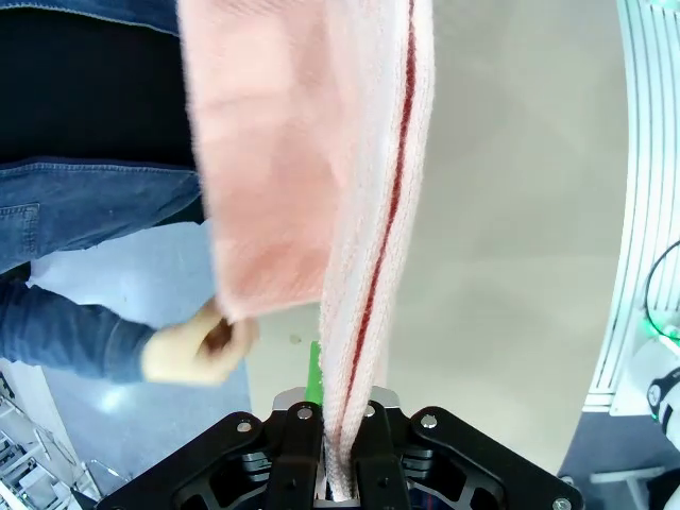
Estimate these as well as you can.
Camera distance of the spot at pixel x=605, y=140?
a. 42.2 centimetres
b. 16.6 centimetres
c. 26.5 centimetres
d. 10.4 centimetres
a
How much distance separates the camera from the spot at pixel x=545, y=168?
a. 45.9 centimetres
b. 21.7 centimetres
a
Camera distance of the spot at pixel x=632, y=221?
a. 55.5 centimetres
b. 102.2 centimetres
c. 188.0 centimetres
a
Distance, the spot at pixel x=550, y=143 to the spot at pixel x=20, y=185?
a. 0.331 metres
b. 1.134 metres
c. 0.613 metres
c
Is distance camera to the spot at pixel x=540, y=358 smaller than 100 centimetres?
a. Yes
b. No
a
